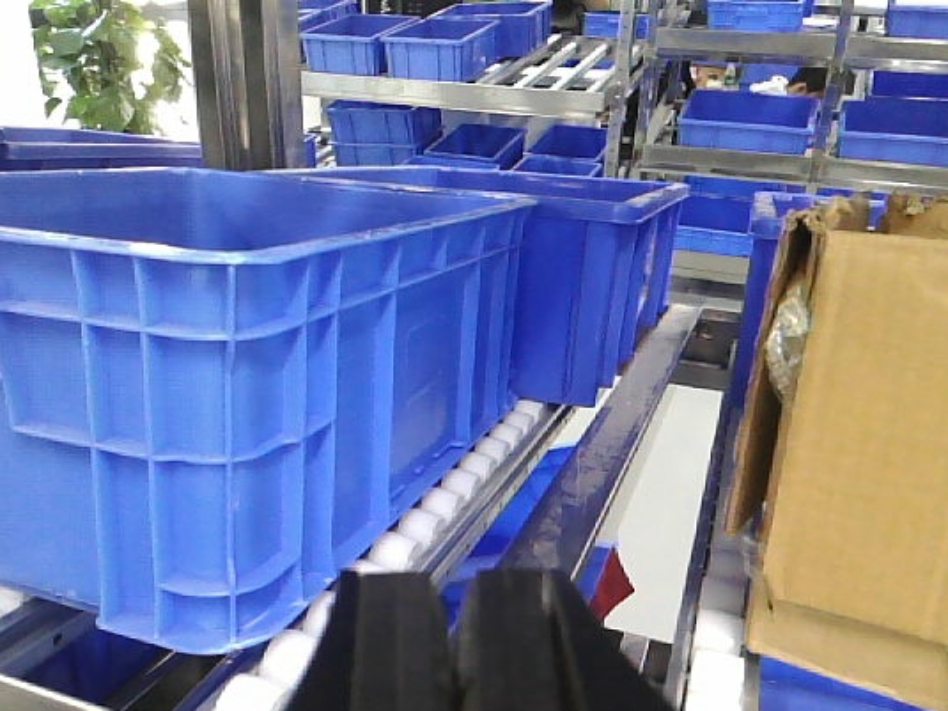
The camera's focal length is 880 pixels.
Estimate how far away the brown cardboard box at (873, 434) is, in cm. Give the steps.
Physical span ~ 19.1 cm
Edge pixels: (873, 234), (873, 685)
Apparent span = 685 - 234 = 451 px
Distance = focal length * physical span / apparent span = 880 * 19.1 / 451 = 37.3 cm
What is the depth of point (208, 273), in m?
0.31
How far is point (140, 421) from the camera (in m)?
0.34
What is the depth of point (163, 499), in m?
0.34
